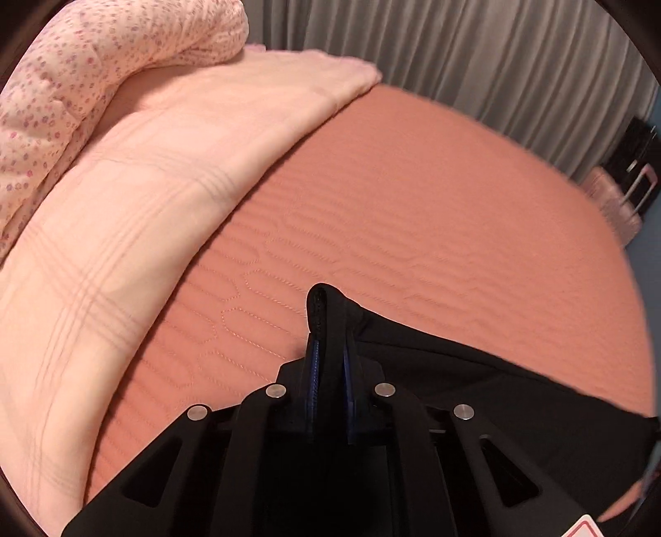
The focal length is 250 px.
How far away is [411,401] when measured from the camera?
7.0 cm

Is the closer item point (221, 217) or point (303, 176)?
point (221, 217)

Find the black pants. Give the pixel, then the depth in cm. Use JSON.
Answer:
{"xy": [475, 372], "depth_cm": 18.1}

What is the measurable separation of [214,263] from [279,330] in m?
0.082

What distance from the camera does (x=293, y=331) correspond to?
0.183 meters

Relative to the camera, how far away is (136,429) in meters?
0.120

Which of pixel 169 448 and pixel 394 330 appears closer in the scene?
pixel 169 448

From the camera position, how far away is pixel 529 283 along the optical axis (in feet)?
0.807

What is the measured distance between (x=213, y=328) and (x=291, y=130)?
0.258 meters

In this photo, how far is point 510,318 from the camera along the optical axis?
216 mm

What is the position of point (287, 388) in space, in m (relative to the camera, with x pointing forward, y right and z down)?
(0.079, -0.015, 0.036)

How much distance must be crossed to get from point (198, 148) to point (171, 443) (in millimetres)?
270

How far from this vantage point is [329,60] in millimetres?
520

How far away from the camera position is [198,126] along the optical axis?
0.244m

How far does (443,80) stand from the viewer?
0.849 metres

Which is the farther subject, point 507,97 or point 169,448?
point 507,97

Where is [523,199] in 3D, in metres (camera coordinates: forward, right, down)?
(0.350, 0.342, -0.144)

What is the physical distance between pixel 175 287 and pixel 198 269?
2.6cm
